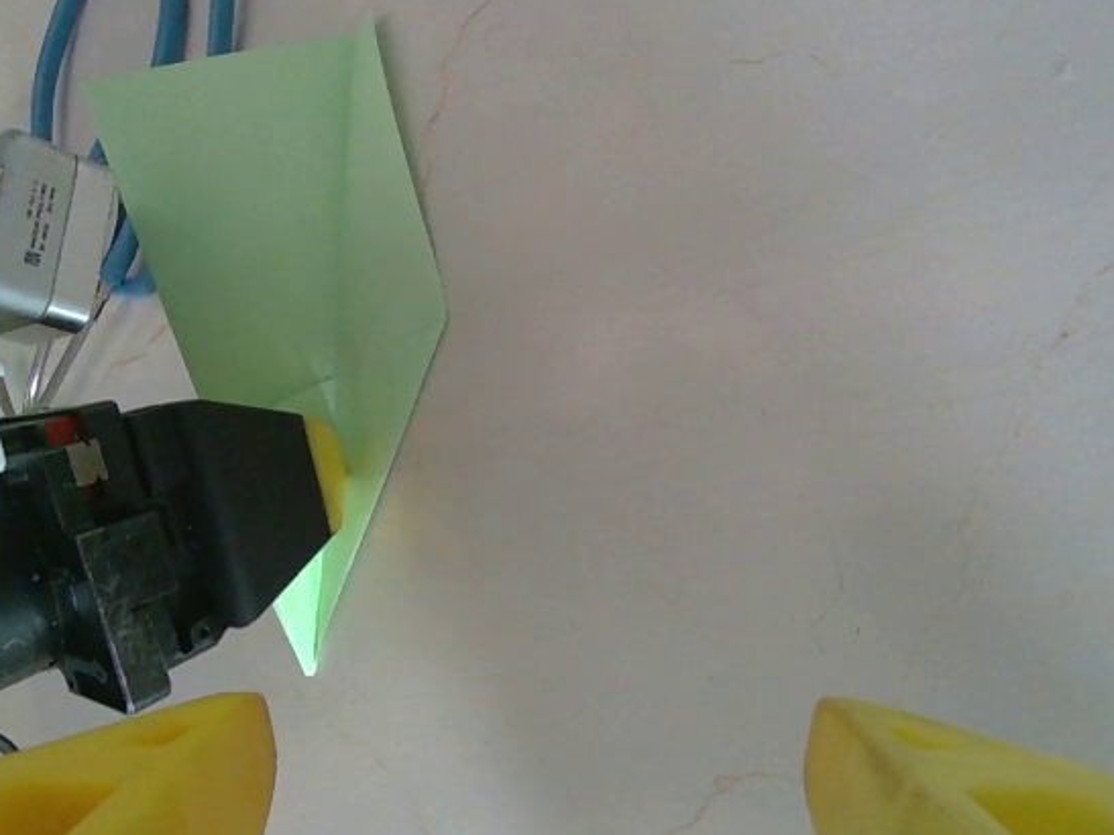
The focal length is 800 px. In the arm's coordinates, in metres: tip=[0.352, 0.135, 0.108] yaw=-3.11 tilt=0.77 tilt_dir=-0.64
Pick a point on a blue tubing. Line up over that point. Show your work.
Blue tubing: pixel (174, 21)
Spot straight below the gripper: (812, 602)
Offset right in the image ≈ -0.243 m
Offset up in the image ≈ 0.195 m
Image right, in the arm's axes = (cos(yaw), sin(yaw)) = (cos(-3.11), sin(-3.11)) = (-1.000, -0.032)
Image up, in the arm's axes = (-sin(yaw), cos(yaw)) = (0.032, -1.000)
Move = offset right × image right + offset up × image up = -0.243 × (-1.000, -0.032) + 0.195 × (0.032, -1.000) = (0.249, -0.187) m
New position = tip + move = (0.352, 0.135) + (0.249, -0.187) = (0.601, -0.052) m
Length of the move = √(0.249² + (-0.187)²) = 0.311 m
Lined up to begin with (within 0.02 m)? 0.311 ≥ 0.02, so no
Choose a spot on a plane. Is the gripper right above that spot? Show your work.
Plane: pixel (277, 247)
Spot straight below the gripper: (812, 602)
Offset right in the image ≈ -0.168 m
Offset up in the image ≈ 0.095 m
Image right, in the arm's axes = (cos(yaw), sin(yaw)) = (cos(-3.11), sin(-3.11)) = (-1.000, -0.032)
Image up, in the arm's axes = (-sin(yaw), cos(yaw)) = (0.032, -1.000)
Move = offset right × image right + offset up × image up = -0.168 × (-1.000, -0.032) + 0.095 × (0.032, -1.000) = (0.171, -0.090) m
New position = tip + move = (0.352, 0.135) + (0.171, -0.090) = (0.523, 0.045) m
Length of the move = √(0.171² + (-0.090)²) = 0.193 m
Lined up (within 0.02 m)? 0.193 ≥ 0.02, so no
